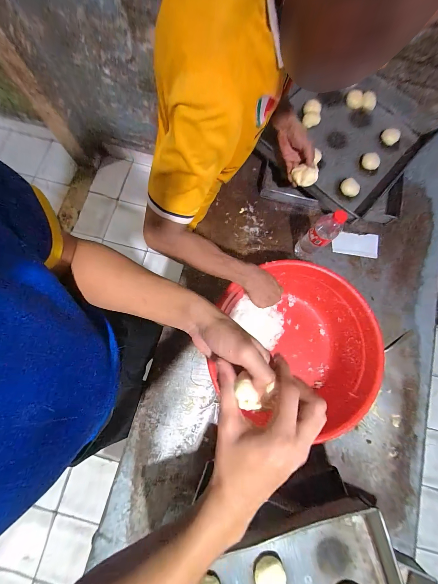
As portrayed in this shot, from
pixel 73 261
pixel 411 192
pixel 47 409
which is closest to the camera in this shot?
pixel 47 409

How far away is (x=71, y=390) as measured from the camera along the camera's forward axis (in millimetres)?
301

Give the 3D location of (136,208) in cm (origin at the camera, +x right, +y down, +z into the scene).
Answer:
(-58.5, -58.9, 166.7)

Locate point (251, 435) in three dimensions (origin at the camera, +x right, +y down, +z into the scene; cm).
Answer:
(3.2, 14.3, 23.4)

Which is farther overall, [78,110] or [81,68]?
[78,110]

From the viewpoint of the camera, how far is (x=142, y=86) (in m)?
1.151

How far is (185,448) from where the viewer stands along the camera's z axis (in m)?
0.651

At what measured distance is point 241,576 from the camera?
457 mm

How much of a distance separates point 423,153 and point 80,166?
194.3 cm

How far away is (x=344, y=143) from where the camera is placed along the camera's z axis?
836mm

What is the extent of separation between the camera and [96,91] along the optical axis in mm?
1279

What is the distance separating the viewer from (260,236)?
0.788 metres

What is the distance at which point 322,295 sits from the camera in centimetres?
68.5

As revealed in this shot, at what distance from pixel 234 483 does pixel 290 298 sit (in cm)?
57.6

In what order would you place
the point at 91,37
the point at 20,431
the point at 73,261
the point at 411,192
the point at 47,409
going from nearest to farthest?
the point at 20,431 → the point at 47,409 → the point at 73,261 → the point at 411,192 → the point at 91,37

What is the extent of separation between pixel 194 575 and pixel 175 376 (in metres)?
0.468

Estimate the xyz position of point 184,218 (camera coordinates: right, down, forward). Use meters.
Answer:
(-0.067, -0.142, 0.459)

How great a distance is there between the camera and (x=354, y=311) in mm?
632

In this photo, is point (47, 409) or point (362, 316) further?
point (362, 316)

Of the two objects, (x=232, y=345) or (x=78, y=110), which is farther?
(x=78, y=110)

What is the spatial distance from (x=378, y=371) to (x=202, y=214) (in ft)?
2.148

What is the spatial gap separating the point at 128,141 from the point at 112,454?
6.366ft

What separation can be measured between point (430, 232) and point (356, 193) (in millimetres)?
341
